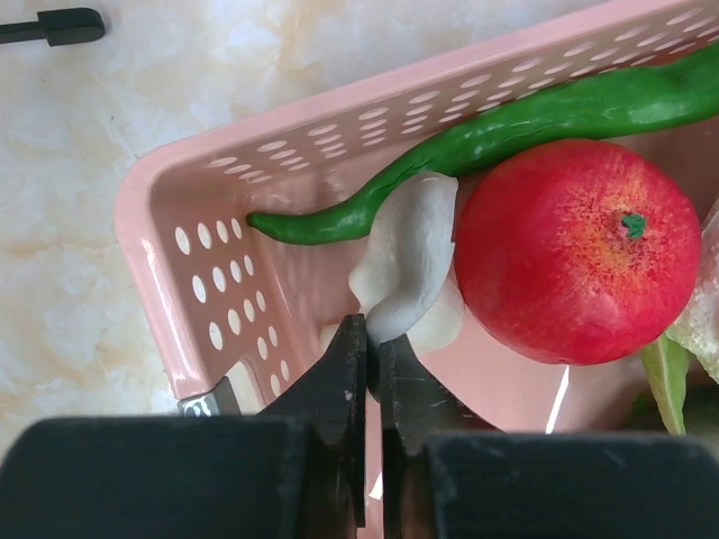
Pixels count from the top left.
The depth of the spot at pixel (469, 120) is 18 centimetres.
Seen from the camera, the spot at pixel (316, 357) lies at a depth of 21 centimetres.
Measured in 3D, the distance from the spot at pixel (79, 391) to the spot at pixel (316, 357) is 11 centimetres.
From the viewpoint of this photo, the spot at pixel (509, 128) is 17 centimetres away.
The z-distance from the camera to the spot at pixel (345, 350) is 11 centimetres.
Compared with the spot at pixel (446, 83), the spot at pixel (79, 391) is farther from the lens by 10 centimetres.
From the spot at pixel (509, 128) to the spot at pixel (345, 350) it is 11 centimetres.
